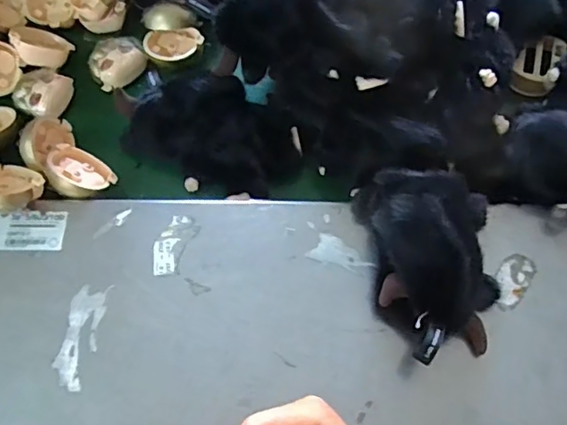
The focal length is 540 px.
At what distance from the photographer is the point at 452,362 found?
35.5 cm

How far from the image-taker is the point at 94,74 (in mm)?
473

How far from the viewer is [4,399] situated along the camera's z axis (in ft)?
1.15

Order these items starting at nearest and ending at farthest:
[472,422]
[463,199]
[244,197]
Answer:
[472,422], [463,199], [244,197]

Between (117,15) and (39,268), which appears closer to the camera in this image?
(39,268)

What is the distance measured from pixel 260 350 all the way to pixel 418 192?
0.482ft

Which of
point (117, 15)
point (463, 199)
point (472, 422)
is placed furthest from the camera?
point (117, 15)

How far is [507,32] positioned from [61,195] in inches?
14.69

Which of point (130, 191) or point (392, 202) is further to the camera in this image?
point (130, 191)

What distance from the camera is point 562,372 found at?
349 millimetres

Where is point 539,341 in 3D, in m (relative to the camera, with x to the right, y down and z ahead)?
(0.169, 0.085, 0.358)

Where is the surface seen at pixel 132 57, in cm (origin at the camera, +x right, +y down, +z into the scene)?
(-13.1, -13.5, 47.2)

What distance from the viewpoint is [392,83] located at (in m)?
0.40

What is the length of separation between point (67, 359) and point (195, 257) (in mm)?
107

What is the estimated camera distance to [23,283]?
380mm

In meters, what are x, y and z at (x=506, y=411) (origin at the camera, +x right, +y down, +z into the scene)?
(0.140, 0.125, 0.340)

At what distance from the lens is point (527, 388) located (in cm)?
34.5

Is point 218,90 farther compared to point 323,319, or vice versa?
point 218,90

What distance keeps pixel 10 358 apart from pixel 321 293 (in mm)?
213

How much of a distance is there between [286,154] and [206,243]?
10.0 cm

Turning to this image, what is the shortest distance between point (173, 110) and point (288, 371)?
0.723ft

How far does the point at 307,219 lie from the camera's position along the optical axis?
1.309 ft

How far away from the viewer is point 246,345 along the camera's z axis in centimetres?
35.5
